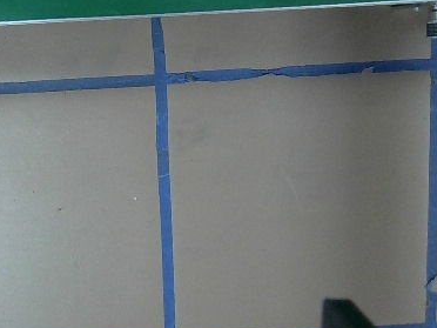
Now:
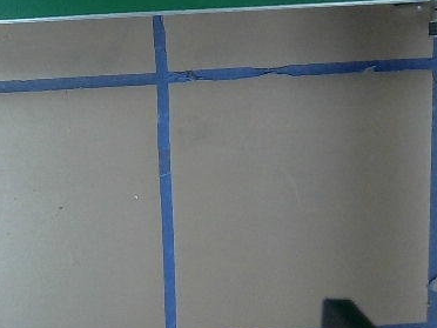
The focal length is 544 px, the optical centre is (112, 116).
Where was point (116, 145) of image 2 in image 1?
[115, 146]
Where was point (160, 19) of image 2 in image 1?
[159, 21]
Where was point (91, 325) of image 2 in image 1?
[90, 326]
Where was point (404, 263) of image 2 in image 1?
[403, 264]
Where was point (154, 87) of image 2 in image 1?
[153, 88]
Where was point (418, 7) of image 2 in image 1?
[416, 8]
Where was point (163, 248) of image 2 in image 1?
[162, 249]
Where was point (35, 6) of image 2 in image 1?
[34, 8]
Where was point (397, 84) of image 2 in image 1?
[395, 85]
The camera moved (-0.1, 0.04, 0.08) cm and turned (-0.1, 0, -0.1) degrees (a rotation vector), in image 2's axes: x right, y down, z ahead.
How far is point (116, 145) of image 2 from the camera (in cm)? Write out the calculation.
In image 1: (115, 146)
Lens distortion: small
With the camera's turn undone = (115, 146) rotated by (0.1, 0, 0.1) degrees = (115, 145)
Shift in x = 115 - 116 = -1 px, too small to triangulate
Estimated depth: about 47.7 cm
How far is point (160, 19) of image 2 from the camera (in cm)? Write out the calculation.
In image 1: (159, 21)
Lens distortion: small
With the camera's turn undone = (159, 21) rotated by (0.1, 0, 0.1) degrees = (159, 20)
Shift in x = 159 - 160 = -1 px, too small to triangulate
Estimated depth: about 46.5 cm
